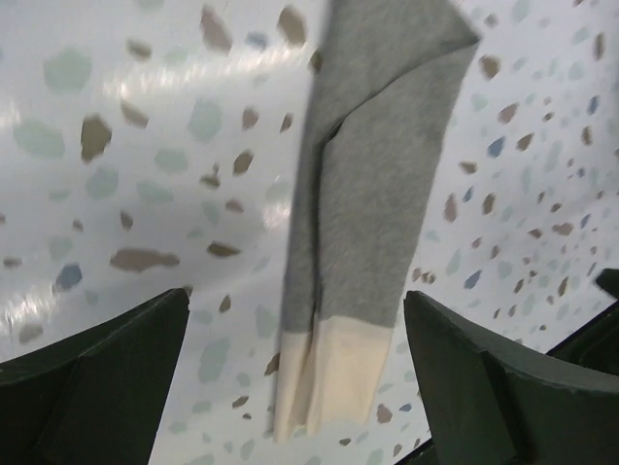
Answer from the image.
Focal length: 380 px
the surface at column 348, row 413 / the surface at column 221, row 377 distance (cm) ... 10
the surface at column 164, row 435 camera distance (cm) ... 21
extra camera distance the surface at column 472, row 141 compared to the surface at column 41, row 284 (cm) ... 10
